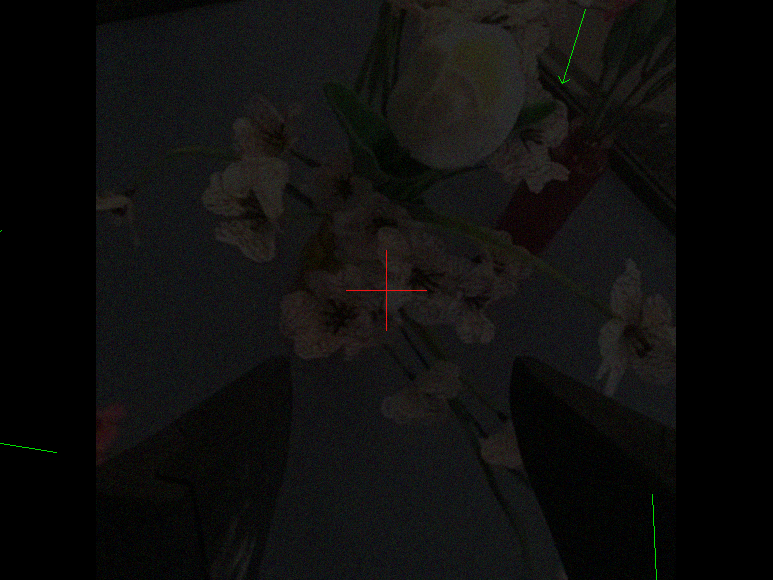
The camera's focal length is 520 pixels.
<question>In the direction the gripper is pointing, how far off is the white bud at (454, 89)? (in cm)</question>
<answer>3.8</answer>
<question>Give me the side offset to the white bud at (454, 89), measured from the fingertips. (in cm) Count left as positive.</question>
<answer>-1.3</answer>
